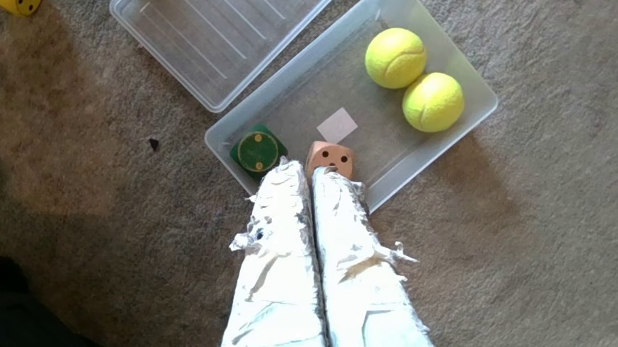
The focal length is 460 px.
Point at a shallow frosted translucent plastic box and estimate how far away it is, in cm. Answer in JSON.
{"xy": [321, 83], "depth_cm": 56.0}
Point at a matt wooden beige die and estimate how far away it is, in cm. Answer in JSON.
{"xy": [328, 154], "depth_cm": 51.4}
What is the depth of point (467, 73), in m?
0.493
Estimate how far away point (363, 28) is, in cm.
53.5
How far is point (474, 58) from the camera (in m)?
0.561
